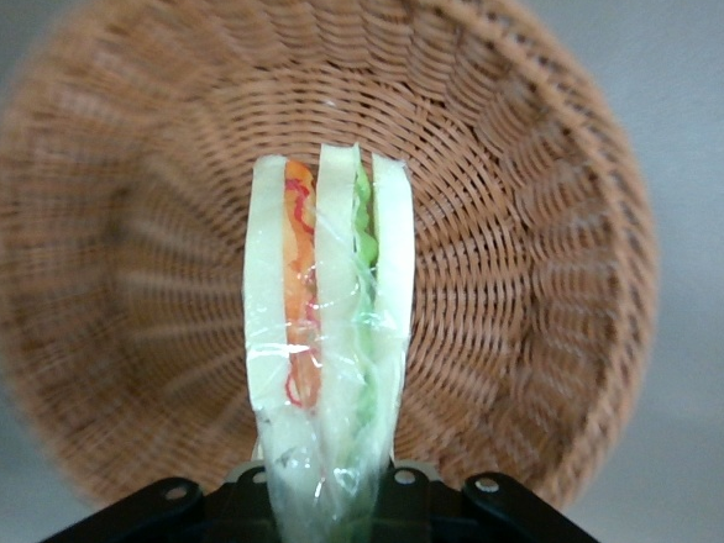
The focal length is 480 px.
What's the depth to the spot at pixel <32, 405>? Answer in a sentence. It's roughly 235 millimeters from the lens.
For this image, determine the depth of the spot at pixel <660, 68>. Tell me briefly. Roughly 221 millimeters.
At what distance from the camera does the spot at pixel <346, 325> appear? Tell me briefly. Around 122 millimeters.
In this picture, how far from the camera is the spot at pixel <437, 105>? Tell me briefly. About 221 millimeters.
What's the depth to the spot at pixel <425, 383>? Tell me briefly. Close to 249 millimeters.
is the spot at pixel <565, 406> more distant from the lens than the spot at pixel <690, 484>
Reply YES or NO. NO
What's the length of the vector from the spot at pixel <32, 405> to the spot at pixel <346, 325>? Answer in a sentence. They're about 200 millimeters apart.
